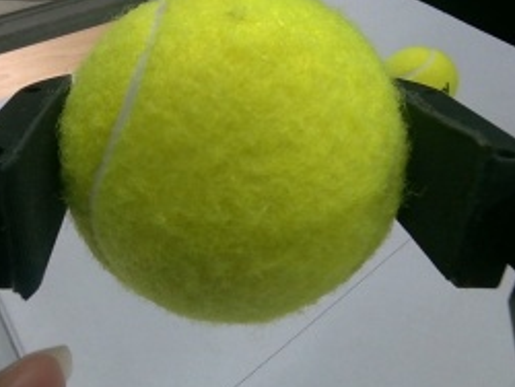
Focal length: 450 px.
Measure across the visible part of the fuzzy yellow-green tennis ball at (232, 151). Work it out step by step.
Physical size ≈ 7.0 cm
Opposite edges: (62, 151), (406, 151)
Size in pixels = 406 - 62 = 344 px
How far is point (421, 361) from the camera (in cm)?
25.7
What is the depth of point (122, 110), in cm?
8.1
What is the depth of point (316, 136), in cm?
7.8
